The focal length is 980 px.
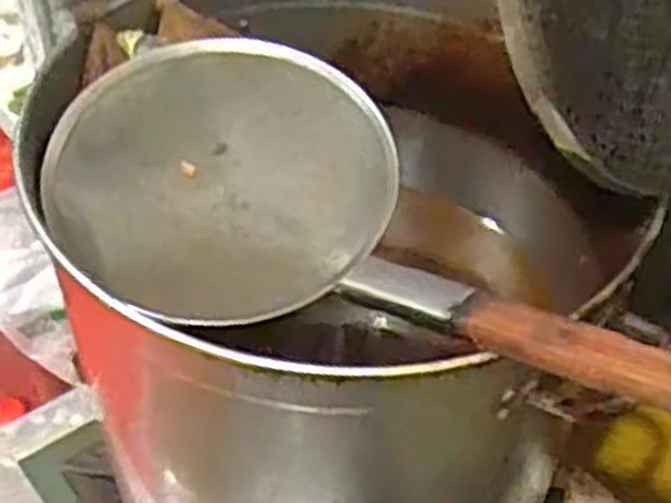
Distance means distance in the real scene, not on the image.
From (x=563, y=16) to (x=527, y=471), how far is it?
40.9cm

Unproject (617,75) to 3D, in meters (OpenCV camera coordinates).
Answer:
(0.217, -0.136, 0.752)

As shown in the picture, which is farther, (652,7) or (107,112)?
(107,112)

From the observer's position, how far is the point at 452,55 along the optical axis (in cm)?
95.4

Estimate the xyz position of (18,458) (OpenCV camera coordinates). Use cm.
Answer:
(-35.9, 23.6, 113.8)

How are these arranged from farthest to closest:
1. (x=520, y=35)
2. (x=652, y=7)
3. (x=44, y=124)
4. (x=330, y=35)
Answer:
(x=330, y=35)
(x=520, y=35)
(x=44, y=124)
(x=652, y=7)

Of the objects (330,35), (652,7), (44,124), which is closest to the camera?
(652,7)

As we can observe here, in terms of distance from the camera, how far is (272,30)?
0.956 meters

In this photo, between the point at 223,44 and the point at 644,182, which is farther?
the point at 223,44

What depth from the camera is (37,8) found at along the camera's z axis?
95.0 centimetres

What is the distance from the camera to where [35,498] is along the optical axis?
112.8 centimetres

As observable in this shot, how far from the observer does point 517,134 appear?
3.140ft

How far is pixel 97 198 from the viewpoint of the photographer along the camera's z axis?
794 mm

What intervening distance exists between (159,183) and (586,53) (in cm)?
36.0

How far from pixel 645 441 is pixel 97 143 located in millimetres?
694

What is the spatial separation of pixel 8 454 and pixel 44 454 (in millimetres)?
39

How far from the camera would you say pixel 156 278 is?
0.789 metres

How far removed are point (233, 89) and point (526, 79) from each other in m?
0.254

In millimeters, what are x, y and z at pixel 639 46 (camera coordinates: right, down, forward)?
(225, -152, 724)

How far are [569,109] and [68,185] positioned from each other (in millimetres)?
409

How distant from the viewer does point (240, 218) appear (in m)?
0.821

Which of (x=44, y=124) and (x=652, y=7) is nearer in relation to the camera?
(x=652, y=7)

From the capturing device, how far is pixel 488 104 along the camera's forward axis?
3.162ft
